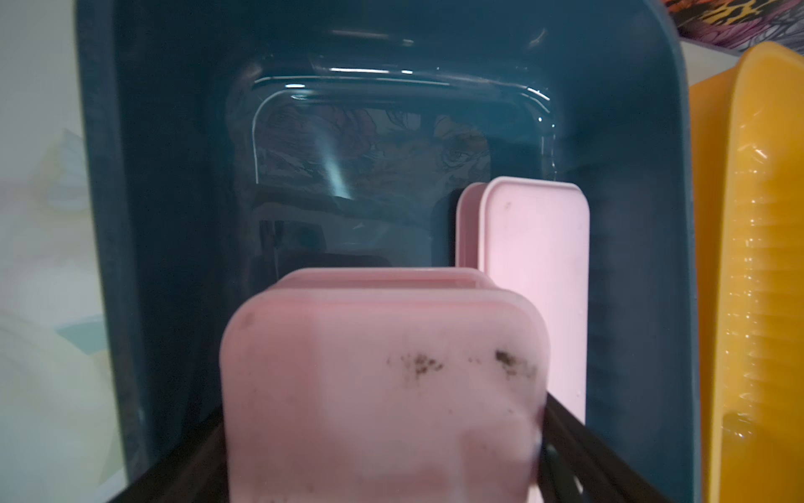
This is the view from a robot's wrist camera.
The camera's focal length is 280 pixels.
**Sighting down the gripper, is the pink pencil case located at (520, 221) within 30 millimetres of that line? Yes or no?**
No

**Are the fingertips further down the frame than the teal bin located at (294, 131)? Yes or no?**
Yes

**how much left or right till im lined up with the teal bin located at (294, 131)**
52 millimetres left

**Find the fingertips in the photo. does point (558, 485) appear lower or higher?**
Lower

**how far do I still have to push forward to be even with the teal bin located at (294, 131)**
94 millimetres

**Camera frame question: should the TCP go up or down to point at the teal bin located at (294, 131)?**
Up

